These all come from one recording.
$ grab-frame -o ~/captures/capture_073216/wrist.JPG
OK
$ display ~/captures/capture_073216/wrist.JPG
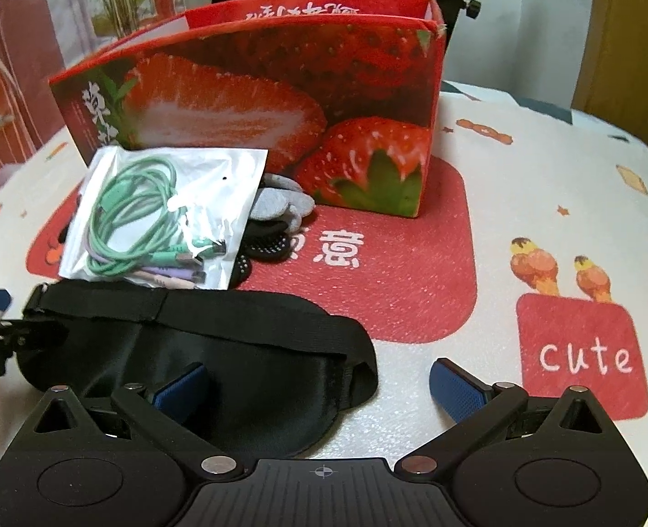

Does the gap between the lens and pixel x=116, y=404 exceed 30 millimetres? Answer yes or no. yes
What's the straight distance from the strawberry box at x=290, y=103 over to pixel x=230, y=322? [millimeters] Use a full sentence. A string stretched from the strawberry box at x=290, y=103 to pixel x=230, y=322 would measure 123 millimetres.
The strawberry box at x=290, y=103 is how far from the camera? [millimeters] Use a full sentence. The strawberry box at x=290, y=103 lies at roughly 176 millimetres from the camera.
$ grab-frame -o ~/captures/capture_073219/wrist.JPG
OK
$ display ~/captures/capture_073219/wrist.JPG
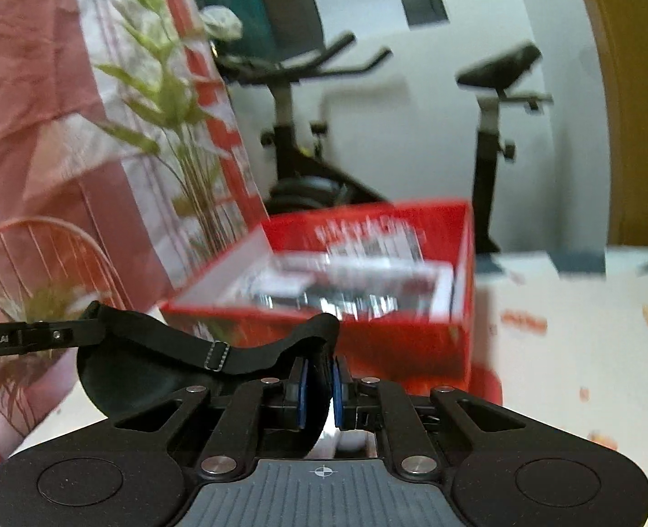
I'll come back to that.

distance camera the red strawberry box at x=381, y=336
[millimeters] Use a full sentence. The red strawberry box at x=381, y=336 sits 227 millimetres from the camera.
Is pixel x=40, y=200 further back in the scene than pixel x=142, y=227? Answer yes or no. no
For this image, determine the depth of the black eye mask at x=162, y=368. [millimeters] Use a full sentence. The z-distance from the camera to the black eye mask at x=162, y=368 is 176 millimetres.
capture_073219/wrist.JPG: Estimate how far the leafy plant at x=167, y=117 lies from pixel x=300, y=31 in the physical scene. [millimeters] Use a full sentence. Measured point to point, pixel x=300, y=31 and the leafy plant at x=167, y=117 are 835 millimetres apart.
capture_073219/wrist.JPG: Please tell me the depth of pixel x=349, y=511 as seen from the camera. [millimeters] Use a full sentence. The camera's distance to pixel x=349, y=511 comes out to 43 millimetres.
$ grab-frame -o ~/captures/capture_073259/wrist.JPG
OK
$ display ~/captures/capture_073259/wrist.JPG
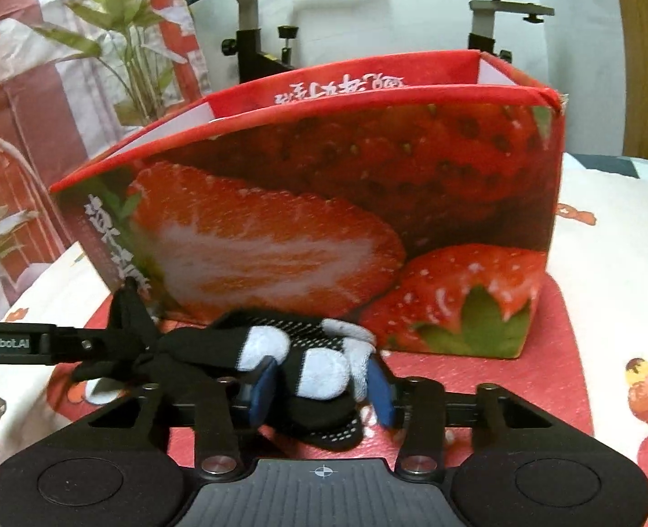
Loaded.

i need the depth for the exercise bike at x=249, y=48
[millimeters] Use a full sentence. In this image, the depth of the exercise bike at x=249, y=48 is roughly 753 millimetres.
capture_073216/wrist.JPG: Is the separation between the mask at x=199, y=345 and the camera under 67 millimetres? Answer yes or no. no
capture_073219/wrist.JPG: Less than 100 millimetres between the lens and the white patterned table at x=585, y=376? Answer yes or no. no
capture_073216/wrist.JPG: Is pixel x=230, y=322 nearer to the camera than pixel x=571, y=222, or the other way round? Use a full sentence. Of pixel x=571, y=222 and pixel x=230, y=322, the camera is closer to pixel x=230, y=322.
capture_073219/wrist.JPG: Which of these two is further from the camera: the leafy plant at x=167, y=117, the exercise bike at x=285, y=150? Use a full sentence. Seen from the camera, of the leafy plant at x=167, y=117 and the exercise bike at x=285, y=150 the further one is the exercise bike.
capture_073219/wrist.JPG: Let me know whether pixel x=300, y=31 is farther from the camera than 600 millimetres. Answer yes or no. yes
